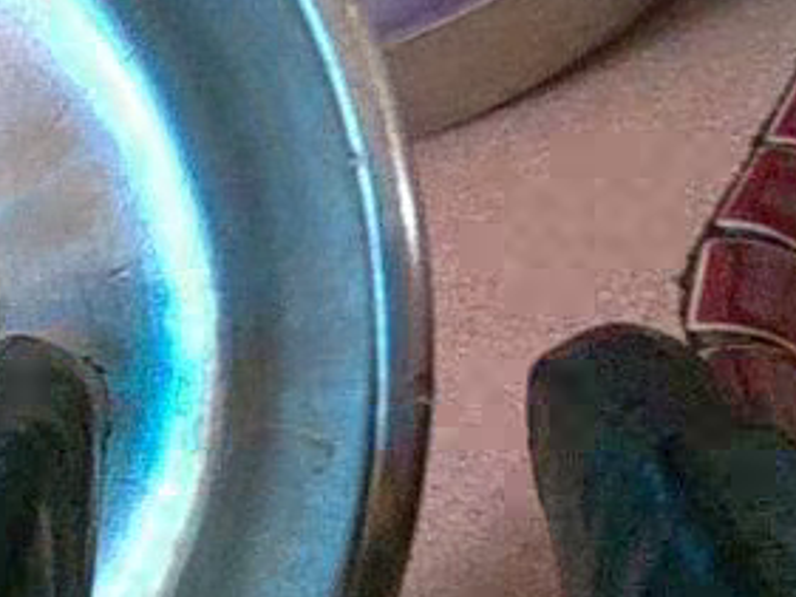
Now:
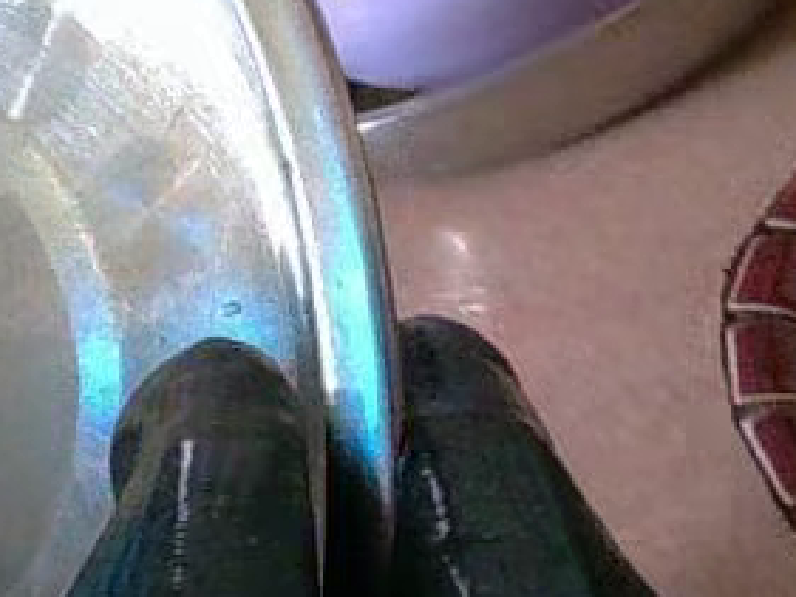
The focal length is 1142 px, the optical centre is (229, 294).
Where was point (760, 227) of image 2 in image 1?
[710, 227]
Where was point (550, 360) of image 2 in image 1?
[472, 385]
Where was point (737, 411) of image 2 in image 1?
hidden
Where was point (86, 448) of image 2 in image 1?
out of view
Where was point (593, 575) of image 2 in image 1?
on the gripper
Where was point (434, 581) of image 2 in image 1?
on the gripper
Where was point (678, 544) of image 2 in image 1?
out of view
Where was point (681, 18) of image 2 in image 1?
out of view
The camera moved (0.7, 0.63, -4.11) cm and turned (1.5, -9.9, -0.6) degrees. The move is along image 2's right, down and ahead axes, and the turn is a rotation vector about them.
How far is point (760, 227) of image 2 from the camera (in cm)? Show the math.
Match in image 1: (710, 227)
Lens distortion: small
Without the rotation = (710, 227) rotated by (-1.5, 9.9, 0.6) degrees = (963, 259)
Shift in x = 963 - 760 = 203 px
Pixels from centre = 963 - 229 = 734 px
Depth = (focal length × move right - pixels from centre × move ahead) / shift = (1142 × 0.7 - 734 × (-4.11)) / 203 = (799.4 - (-3016.74)) / 203 = 3816.14 / 203 = 18.8 cm
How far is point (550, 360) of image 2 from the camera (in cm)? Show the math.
Match in image 1: (472, 385)
Lens distortion: small
Without the rotation = (472, 385) rotated by (-1.5, 9.9, 0.6) degrees = (688, 425)
Shift in x = 688 - 550 = 138 px
Pixels from centre = 688 - 229 = 459 px
Depth = (focal length × move right - pixels from centre × move ahead) / shift = (1142 × 0.7 - 459 × (-4.11)) / 138 = (799.4 - (-1886.49)) / 138 = 2685.89 / 138 = 19.5 cm
